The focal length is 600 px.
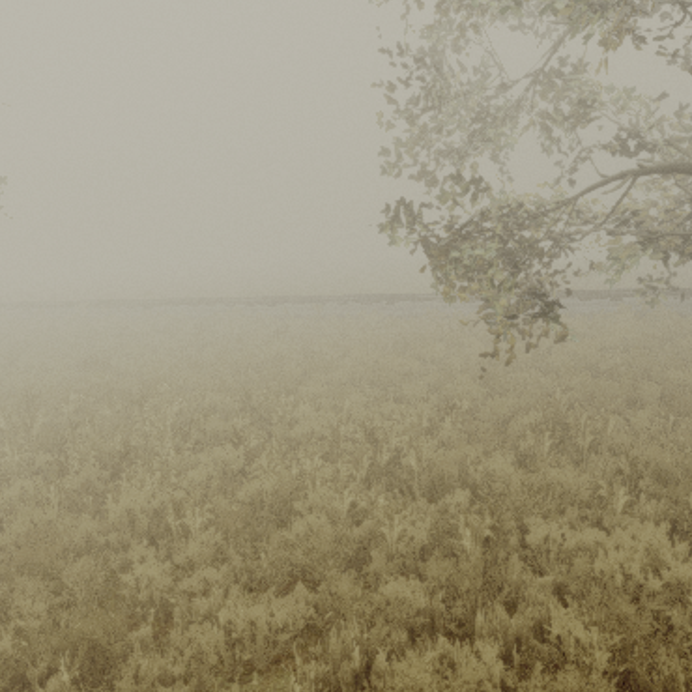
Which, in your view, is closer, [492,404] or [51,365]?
[492,404]

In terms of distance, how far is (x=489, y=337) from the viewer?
1747 cm

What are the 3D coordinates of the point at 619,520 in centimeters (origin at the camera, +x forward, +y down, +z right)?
(668, 187, 298)

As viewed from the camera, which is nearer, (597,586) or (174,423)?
(597,586)

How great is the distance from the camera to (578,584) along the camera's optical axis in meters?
5.78

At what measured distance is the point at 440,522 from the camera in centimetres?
711

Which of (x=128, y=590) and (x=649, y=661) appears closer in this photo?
(x=649, y=661)

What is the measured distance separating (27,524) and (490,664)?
508cm

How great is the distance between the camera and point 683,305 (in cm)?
2067

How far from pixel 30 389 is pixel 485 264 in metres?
10.3

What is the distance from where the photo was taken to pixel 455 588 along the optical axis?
6.00 meters

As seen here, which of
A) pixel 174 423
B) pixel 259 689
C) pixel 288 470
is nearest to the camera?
pixel 259 689

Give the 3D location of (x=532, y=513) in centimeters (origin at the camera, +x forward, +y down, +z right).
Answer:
(703, 188, 213)

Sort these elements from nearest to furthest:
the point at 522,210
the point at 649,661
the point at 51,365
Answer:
1. the point at 649,661
2. the point at 522,210
3. the point at 51,365

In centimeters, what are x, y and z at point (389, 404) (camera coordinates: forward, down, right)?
(1074, 100, 78)

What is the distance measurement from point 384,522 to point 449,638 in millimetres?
1312

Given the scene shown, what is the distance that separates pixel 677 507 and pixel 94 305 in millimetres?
28811

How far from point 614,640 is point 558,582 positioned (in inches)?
65.6

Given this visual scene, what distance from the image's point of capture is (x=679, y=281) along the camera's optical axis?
29054 millimetres

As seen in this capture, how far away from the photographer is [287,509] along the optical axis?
7722 mm

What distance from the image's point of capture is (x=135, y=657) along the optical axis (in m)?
5.11

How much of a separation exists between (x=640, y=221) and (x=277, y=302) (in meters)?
18.3

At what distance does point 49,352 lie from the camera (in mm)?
18491
